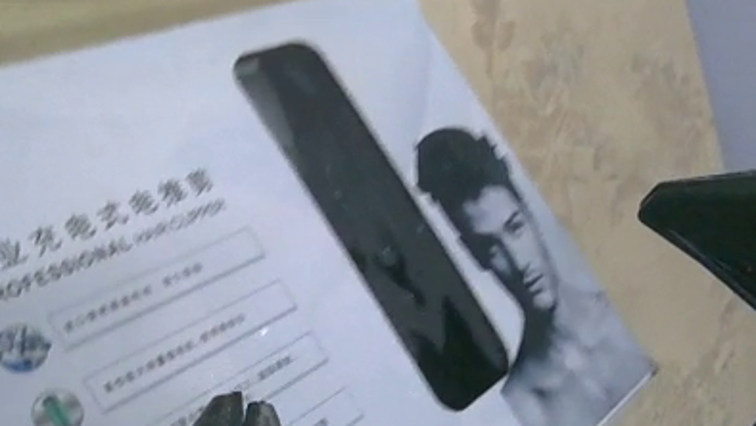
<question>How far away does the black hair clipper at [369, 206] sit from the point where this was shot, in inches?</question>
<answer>11.1</answer>
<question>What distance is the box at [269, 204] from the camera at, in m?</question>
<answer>0.262</answer>
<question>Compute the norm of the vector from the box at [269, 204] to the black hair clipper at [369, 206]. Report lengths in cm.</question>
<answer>4.2</answer>
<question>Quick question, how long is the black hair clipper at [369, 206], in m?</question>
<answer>0.150</answer>
